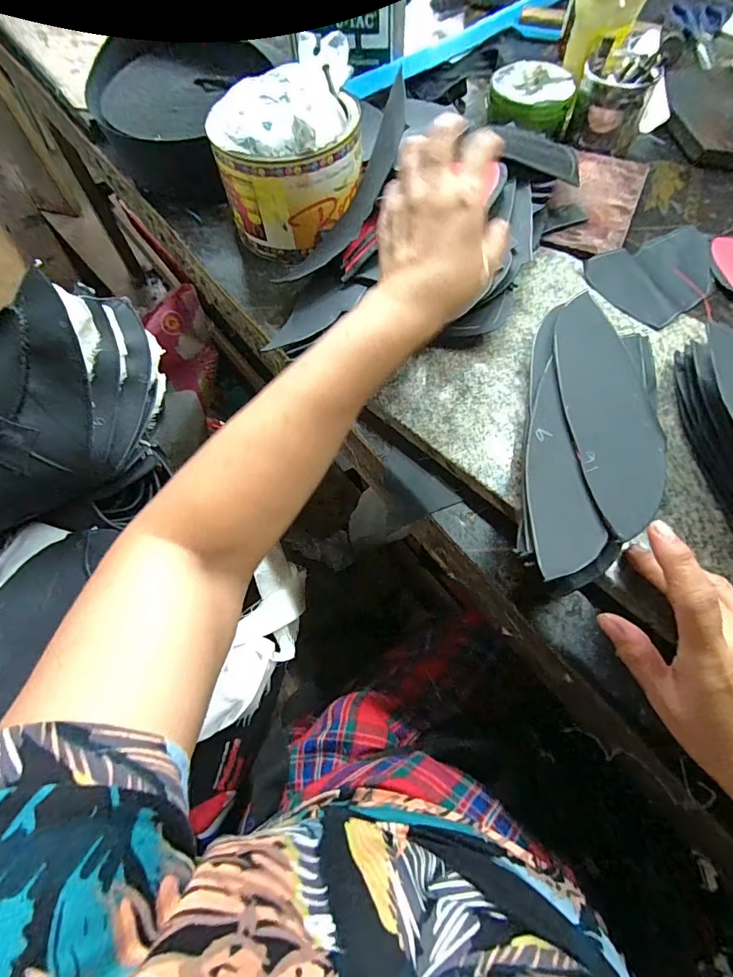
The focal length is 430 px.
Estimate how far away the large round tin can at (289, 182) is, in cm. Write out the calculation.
Endpoints: (289, 64), (289, 258)
Physical size ≈ 20.1 cm
Size in pixels = 258 - 64 = 194 px
Distance from the camera = focal length * physical size / size in pixels = 430 * 20.1 / 194 = 44.6 cm
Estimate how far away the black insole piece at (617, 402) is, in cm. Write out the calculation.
Endpoints: (570, 301), (645, 529)
Physical size ≈ 18.0 cm
Size in pixels = sqrt((645 - 570)^2 + (529 - 301)^2) = 240 px
Distance from the camera = focal length * physical size / size in pixels = 430 * 18.0 / 240 = 32.2 cm
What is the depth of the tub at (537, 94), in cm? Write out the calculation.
Endpoints: (488, 98), (574, 98)
Physical size ≈ 11.2 cm
Size in pixels = 574 - 488 = 86 px
Distance from the camera = focal length * physical size / size in pixels = 430 * 11.2 / 86 = 56.0 cm
